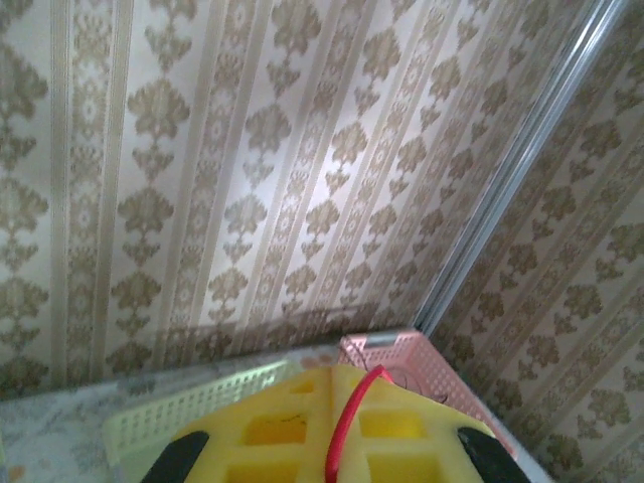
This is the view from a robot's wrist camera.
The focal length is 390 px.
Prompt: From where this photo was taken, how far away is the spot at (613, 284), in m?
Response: 0.703 metres

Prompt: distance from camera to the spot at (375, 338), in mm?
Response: 789 millimetres

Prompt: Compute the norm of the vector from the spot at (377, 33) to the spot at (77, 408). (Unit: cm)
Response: 67.8 centimetres

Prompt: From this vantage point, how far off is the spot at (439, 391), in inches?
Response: 30.0 inches

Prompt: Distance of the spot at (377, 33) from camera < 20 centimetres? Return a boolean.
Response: false

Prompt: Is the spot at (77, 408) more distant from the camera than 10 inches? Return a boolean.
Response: true

